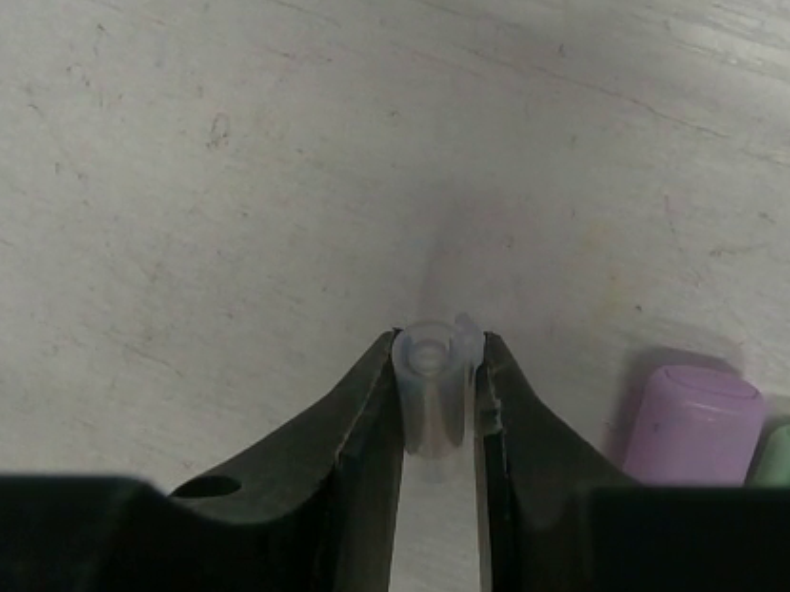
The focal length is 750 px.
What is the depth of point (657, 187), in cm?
15.1
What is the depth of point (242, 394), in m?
0.179
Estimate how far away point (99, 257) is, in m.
0.175
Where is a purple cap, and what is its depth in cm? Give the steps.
Position in the image: (703, 415)
Opposite edges: (638, 416), (755, 445)
Span in the image = sqrt((755 - 638)^2 + (445 - 416)^2) = 121 px
True span ≈ 2.3 cm
Distance = focal length * true span / span in the image = 750 * 2.3 / 121 = 14.3 cm
